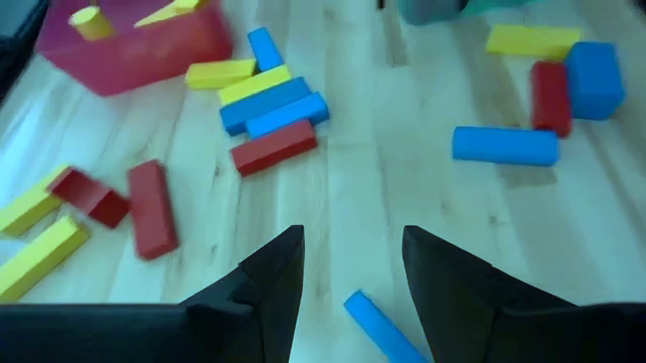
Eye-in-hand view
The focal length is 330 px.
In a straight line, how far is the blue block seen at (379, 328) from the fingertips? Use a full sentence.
The gap from the gripper tips to the blue block seen at (379, 328) is around 4.3 in.
